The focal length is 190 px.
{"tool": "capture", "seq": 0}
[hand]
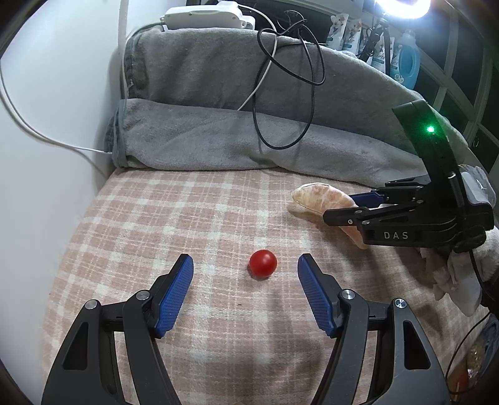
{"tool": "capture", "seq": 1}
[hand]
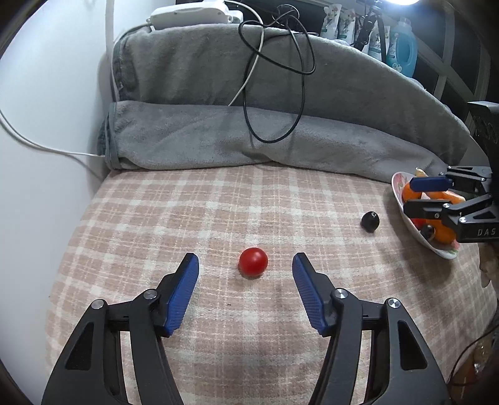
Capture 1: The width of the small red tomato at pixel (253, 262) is 25 millimetres.
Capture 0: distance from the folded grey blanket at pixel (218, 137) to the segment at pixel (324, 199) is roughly 162 millimetres
